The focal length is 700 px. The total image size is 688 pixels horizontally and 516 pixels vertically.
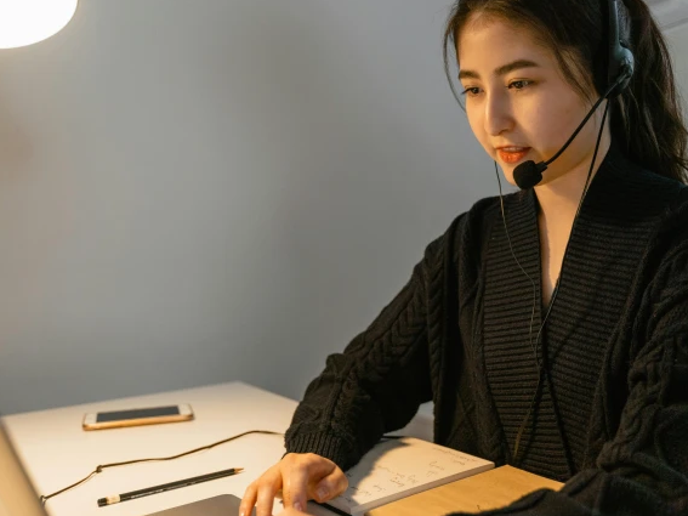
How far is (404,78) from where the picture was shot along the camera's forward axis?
162 cm

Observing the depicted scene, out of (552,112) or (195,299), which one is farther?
(195,299)

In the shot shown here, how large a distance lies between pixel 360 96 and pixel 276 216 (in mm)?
341

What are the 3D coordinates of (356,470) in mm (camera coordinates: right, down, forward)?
(14, 241, 796)

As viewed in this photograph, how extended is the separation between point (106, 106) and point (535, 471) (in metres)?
0.95

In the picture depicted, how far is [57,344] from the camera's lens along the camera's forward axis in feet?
4.09

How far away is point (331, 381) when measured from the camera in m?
0.95

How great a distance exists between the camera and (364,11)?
1.56 m

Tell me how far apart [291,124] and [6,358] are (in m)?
0.69

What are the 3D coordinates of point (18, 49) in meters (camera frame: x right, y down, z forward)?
(-0.54, -0.35, 1.19)

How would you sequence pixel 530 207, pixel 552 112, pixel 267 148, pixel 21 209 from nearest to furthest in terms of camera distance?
1. pixel 552 112
2. pixel 530 207
3. pixel 21 209
4. pixel 267 148

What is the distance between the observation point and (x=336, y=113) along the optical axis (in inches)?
59.7

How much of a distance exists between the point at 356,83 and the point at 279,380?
663 mm

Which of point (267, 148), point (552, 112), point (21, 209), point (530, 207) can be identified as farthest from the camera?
point (267, 148)

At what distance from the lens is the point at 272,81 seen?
56.5 inches

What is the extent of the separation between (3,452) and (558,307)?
61 cm

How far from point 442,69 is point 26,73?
93 cm

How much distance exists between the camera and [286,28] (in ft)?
4.76

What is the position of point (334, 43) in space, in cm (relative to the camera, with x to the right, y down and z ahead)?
(-2, -46, 151)

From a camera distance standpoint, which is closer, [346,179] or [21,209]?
[21,209]

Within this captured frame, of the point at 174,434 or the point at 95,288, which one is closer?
the point at 174,434

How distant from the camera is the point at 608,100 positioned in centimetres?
83

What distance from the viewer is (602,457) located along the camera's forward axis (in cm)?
60
